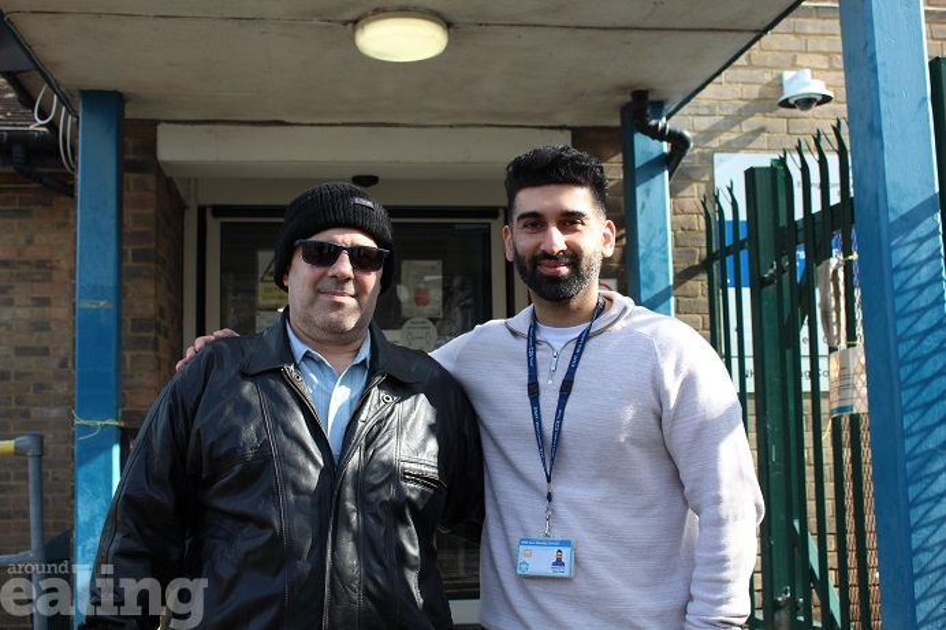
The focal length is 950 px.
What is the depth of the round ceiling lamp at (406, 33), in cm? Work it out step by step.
Opposite edges: (353, 36), (448, 36)
True span ≈ 38.8 cm
Span in pixels = 448 - 353 = 95 px
Depth = focal length * true span / span in pixels = 950 * 38.8 / 95 = 388.0 cm
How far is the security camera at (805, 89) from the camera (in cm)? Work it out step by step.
Opposite edges: (779, 97), (833, 97)
True span ≈ 32.3 cm
Span in pixels = 833 - 779 = 54 px
Depth = focal length * true span / span in pixels = 950 * 32.3 / 54 = 568.2 cm
